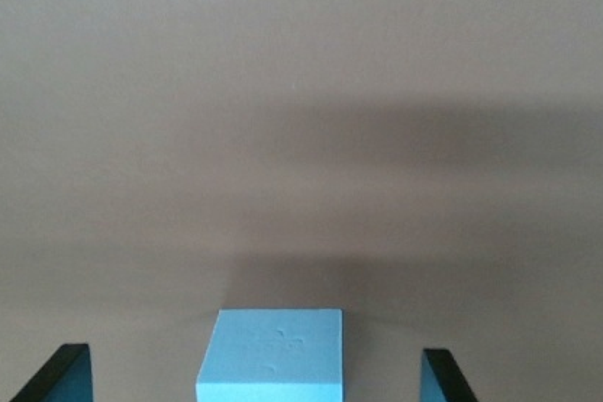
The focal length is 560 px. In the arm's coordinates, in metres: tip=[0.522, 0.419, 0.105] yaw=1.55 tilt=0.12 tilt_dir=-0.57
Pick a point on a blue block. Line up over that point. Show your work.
Blue block: at (273, 399)
Spot straight below the gripper: (287, 231)
Gap right in the picture: about -0.003 m
Gap up in the picture: about -0.050 m
Picture right, in the arm's axes = (cos(yaw), sin(yaw)) = (cos(1.55), sin(1.55)) = (0.021, 1.000)
Picture up, in the arm's axes = (-sin(yaw), cos(yaw)) = (-1.000, 0.021)
Move = gap right * picture right + gap up * picture up = -0.003 * (0.021, 1.000) + (-0.050) * (-1.000, 0.021) = (0.050, -0.004) m
New position = tip + move = (0.522, 0.419) + (0.050, -0.004) = (0.572, 0.415) m
Distance to move = sqrt(0.050^2 + (-0.004)^2) = 0.050 m
Lined up to begin with (within 0.02 m)? 0.050 >= 0.02, so no
